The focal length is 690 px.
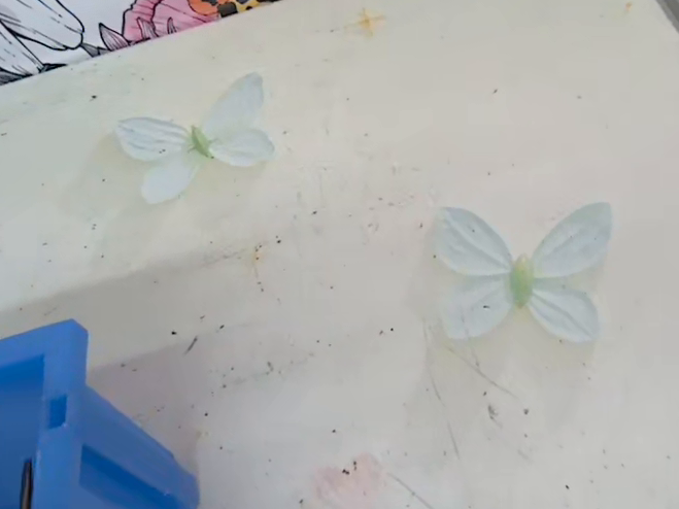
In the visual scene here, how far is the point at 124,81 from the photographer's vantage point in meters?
0.54

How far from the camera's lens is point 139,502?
1.039ft

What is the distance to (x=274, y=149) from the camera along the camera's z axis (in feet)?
1.53

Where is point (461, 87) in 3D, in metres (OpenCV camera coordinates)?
(0.084, -0.104, 0.454)

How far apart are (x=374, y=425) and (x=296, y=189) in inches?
6.18

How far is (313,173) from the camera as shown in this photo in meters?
0.45

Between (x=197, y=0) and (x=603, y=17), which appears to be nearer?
(x=603, y=17)

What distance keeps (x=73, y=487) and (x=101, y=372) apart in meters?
0.16

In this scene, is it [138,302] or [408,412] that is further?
[138,302]

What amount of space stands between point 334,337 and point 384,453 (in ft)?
0.23

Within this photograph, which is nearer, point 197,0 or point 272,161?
point 272,161

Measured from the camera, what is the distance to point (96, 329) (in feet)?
1.41

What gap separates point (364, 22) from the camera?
0.51m

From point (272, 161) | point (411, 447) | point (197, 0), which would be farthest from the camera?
point (197, 0)

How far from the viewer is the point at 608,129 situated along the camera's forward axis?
1.334 ft

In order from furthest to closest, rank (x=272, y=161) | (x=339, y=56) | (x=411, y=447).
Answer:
(x=339, y=56) → (x=272, y=161) → (x=411, y=447)

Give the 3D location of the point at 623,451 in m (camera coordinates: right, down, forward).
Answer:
(0.136, 0.089, 0.310)

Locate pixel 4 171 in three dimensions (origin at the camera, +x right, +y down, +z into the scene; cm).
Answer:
(-21.5, -5.2, 51.9)

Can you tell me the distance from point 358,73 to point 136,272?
186 millimetres

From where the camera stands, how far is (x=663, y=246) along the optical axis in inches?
14.04

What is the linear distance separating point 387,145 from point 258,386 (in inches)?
6.37

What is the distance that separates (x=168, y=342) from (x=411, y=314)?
0.14 metres

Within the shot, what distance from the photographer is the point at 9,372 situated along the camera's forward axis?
0.994ft
